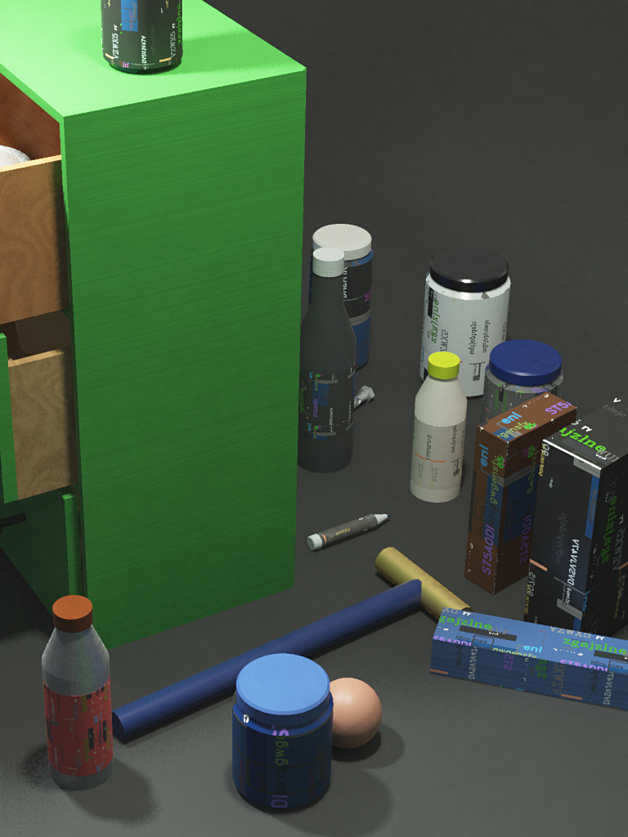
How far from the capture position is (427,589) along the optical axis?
1.653 metres

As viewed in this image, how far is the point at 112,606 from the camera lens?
1.587m

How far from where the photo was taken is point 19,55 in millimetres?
1438

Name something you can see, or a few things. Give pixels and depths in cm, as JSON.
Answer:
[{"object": "hammer", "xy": [296, 642], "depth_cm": 158.6}, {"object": "jar", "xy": [282, 731], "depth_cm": 140.1}]

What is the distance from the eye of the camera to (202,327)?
1.493 meters

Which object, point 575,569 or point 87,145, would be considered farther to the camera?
point 575,569

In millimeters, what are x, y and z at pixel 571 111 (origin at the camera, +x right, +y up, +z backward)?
(374, 447, -2679)

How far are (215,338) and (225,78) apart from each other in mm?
218

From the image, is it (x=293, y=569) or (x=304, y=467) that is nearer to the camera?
(x=293, y=569)

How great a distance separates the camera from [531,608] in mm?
1628

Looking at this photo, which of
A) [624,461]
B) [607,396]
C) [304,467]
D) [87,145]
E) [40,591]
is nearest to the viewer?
[87,145]

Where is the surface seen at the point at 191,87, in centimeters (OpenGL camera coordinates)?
(-9.2, 25.0, -138.9)

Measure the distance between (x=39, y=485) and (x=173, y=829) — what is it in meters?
0.298

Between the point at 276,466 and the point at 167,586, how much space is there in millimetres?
142

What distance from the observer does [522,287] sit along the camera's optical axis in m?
2.207

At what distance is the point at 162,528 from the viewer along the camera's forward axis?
1574 millimetres

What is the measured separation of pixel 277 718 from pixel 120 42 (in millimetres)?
526

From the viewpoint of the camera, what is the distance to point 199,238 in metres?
1.450
